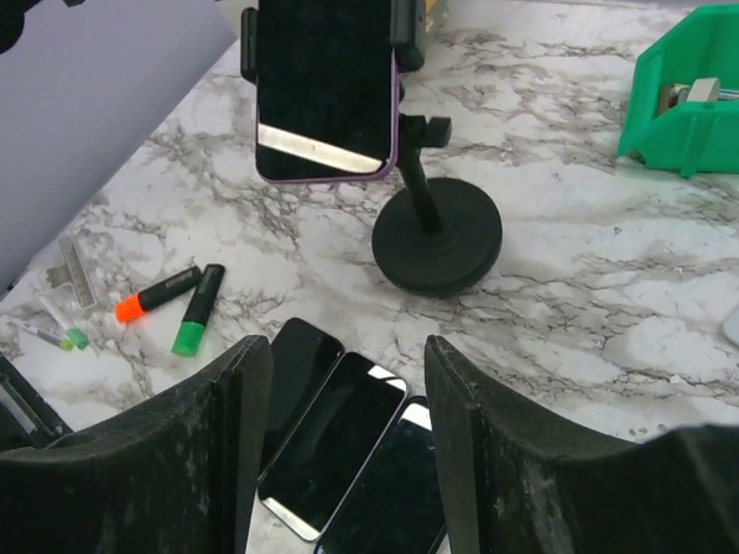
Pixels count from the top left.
What distance separates the bench @ (608, 281) from the spot at pixel (145, 203)?
56.4 cm
distance camera the spot at pixel (63, 97)
66.6 cm
Work out whether the spot at pixel (145, 203) or the bench @ (608, 281) is the more distant one.
the spot at pixel (145, 203)
how far away is the spot at pixel (414, 4) from the camera in this shot
21.5 cm
Distance of the phone stand @ (438, 241) from the lens?
40.5 cm
What depth does the camera see the spot at pixel (410, 453) at?
36.8 cm
